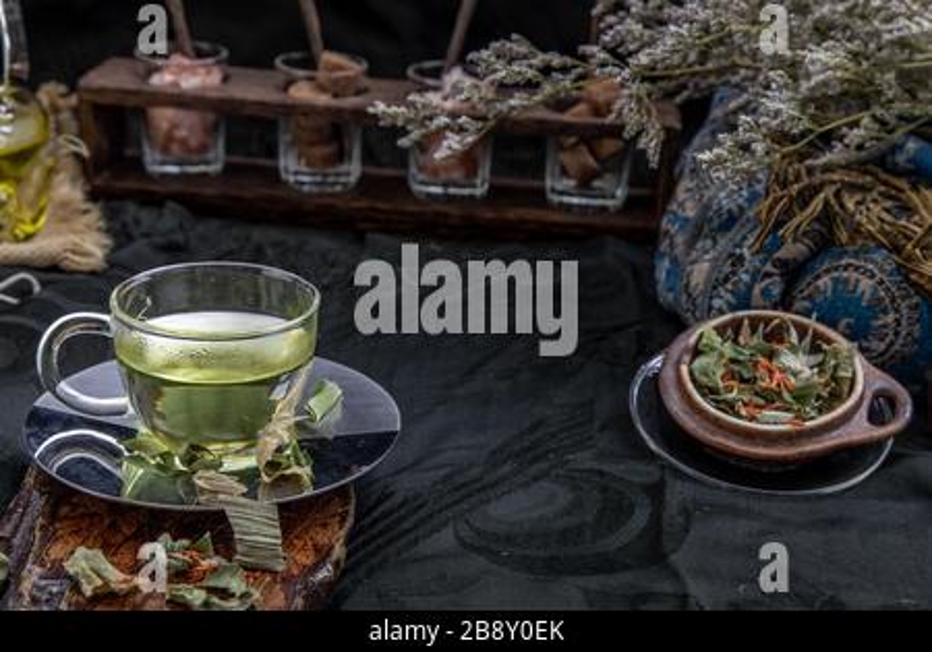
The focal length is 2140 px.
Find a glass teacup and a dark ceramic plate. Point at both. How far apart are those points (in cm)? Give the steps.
Glass teacup: at (199, 350), depth ≈ 85.6 cm
Dark ceramic plate: at (102, 437), depth ≈ 88.3 cm
Offset across the image ≈ 5.7 cm
Depth offset = 88.3 - 85.6 = 2.7 cm
Distance = sqrt(offset across the image^2 + depth offset^2) = sqrt(5.7^2 + 2.7^2) = 6.3 cm
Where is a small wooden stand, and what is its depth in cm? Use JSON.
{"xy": [373, 187], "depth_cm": 119.1}
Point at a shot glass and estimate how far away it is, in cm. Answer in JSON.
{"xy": [317, 135], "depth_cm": 116.4}
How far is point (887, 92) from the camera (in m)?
0.953
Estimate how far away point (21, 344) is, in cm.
102.3
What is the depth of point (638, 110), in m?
1.023
